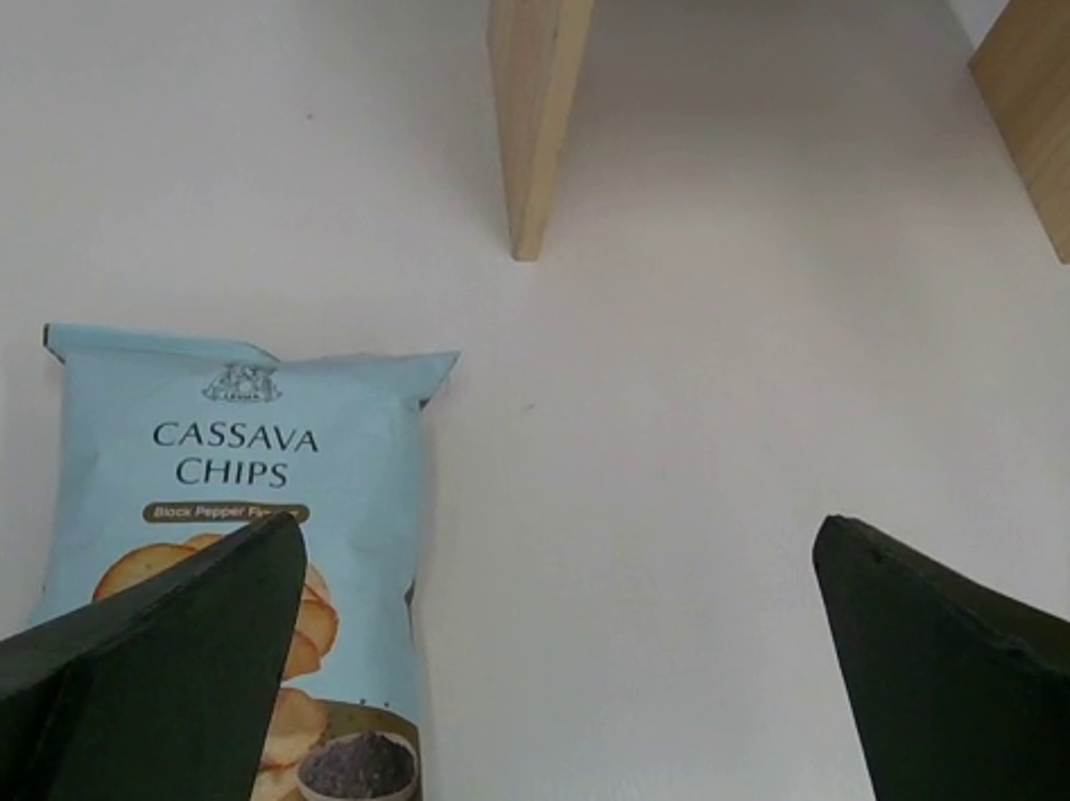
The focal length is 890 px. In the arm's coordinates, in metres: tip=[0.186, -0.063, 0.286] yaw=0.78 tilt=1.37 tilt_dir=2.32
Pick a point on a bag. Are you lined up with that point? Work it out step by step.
Bag: pixel (191, 437)
Going straight down, the gripper lands at: (467, 766)
Gap right in the image: about -0.124 m
Gap up in the image: about 0.112 m
Image right, in the arm's axes = (cos(yaw), sin(yaw)) = (cos(0.78), sin(0.78)) = (0.711, 0.703)
Image up, in the arm's axes = (-sin(yaw), cos(yaw)) = (-0.703, 0.711)
Move = gap right * image right + gap up * image up = -0.124 * (0.711, 0.703) + 0.112 * (-0.703, 0.711) = (-0.167, -0.008) m
Target = tip + move = (0.186, -0.063) + (-0.167, -0.008) = (0.019, -0.071) m
Distance to move = sqrt((-0.167)^2 + (-0.008)^2) = 0.167 m
Lined up (within 0.02 m)? 0.167 >= 0.02, so no
